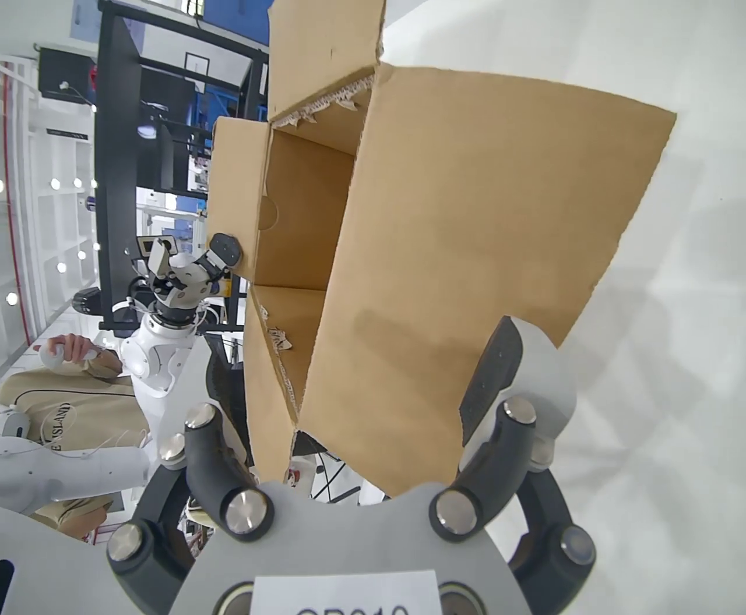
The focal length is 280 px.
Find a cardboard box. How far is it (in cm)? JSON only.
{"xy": [400, 210], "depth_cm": 14.0}
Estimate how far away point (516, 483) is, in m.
0.061
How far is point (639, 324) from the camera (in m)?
0.163
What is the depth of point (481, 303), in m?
0.132
